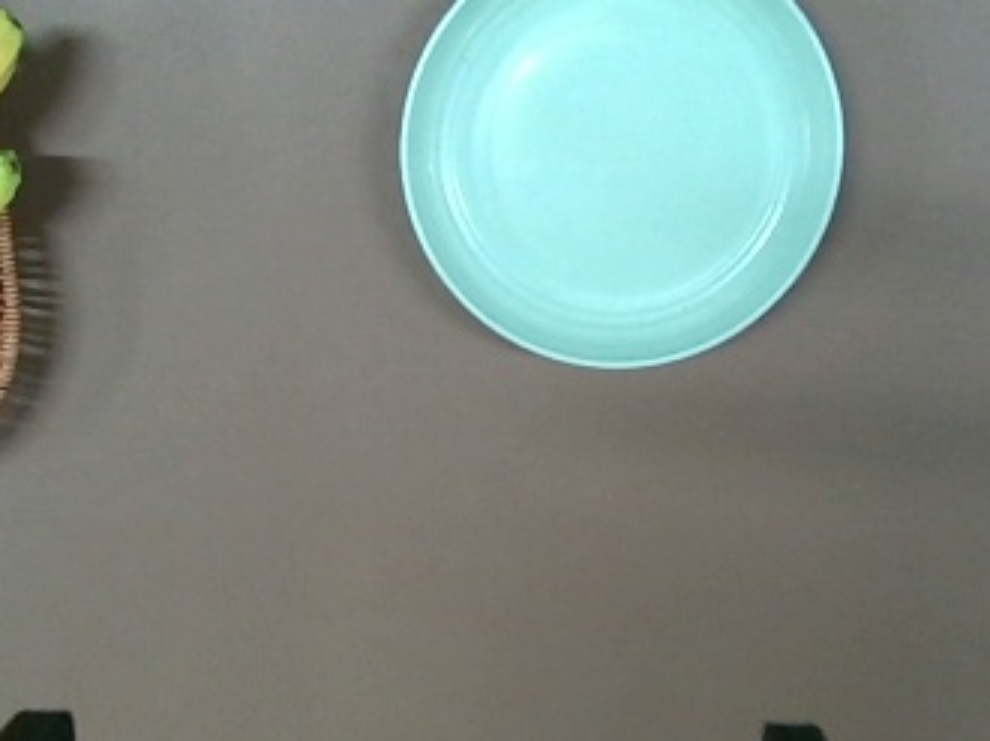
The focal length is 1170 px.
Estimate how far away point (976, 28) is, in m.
0.533
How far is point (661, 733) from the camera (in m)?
0.630
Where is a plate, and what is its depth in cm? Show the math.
Pixel: (622, 145)
Edges: (400, 145), (844, 145)
Size in pixels = 844 - 400 = 444 px
True size: about 20.3 cm
Distance from the camera = focal length * true size / size in pixels = 1170 * 20.3 / 444 = 53.5 cm
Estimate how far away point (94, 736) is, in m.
0.645
